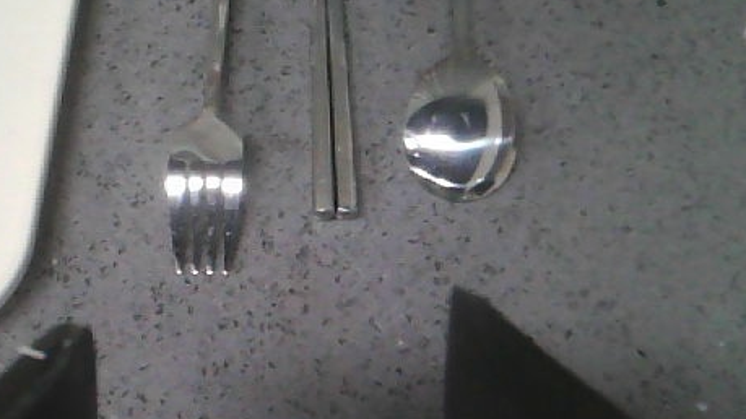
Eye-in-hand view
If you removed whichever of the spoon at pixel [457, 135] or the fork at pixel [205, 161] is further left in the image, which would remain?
The spoon.
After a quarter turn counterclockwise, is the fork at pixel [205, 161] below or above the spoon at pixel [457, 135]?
Below.
